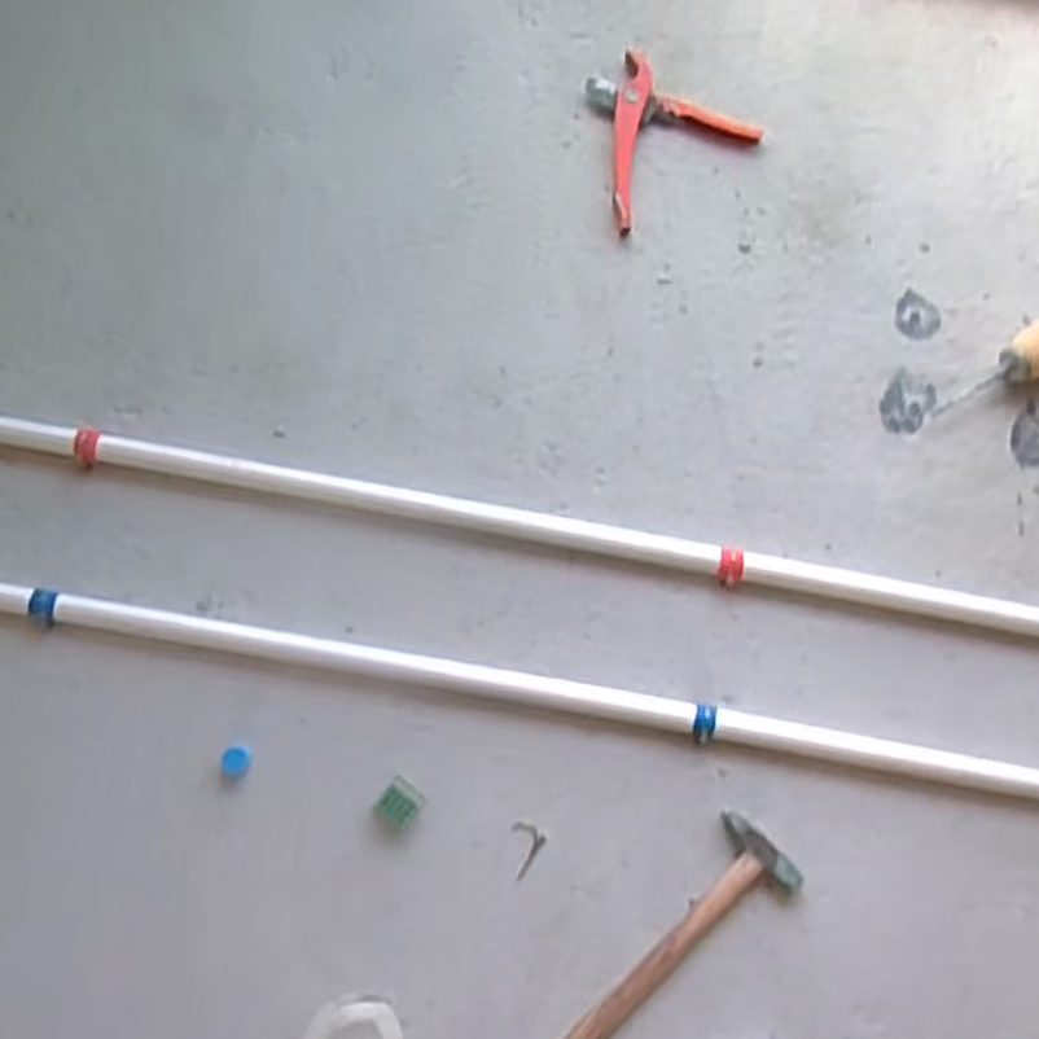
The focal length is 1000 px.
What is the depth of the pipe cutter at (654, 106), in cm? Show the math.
Edges: (618, 232), (763, 130)
True size across the line of sight ≈ 20.1 cm
Size in the image = √((763 − 618)² + (232 − 130)²) = 177 px
Depth = focal length × true size ÷ size in the image = 1000 × 20.1 ÷ 177 = 113.6 cm
